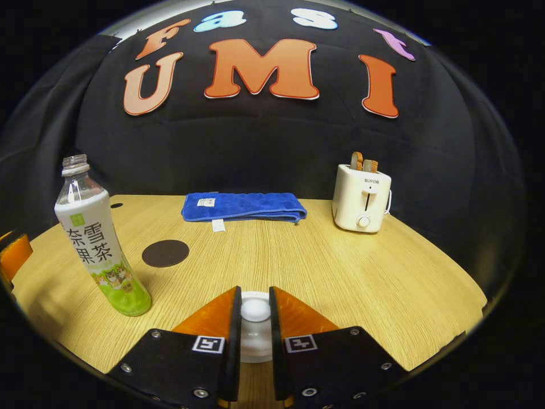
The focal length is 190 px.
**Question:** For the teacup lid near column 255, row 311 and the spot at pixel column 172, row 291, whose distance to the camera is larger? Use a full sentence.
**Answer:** Of the pair the teacup lid near column 255, row 311 and the spot at pixel column 172, row 291, the one farther out is the spot at pixel column 172, row 291.

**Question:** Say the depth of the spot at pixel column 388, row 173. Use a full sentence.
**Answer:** The spot at pixel column 388, row 173 appears at a camera distance of 60.9 centimetres.

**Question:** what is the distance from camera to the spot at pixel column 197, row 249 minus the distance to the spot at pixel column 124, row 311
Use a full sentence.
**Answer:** How much farther the spot at pixel column 197, row 249 is than the spot at pixel column 124, row 311 from the camera: 19.5 centimetres.

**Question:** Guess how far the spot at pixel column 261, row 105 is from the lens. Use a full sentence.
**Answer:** The depth of the spot at pixel column 261, row 105 is 50.0 centimetres.

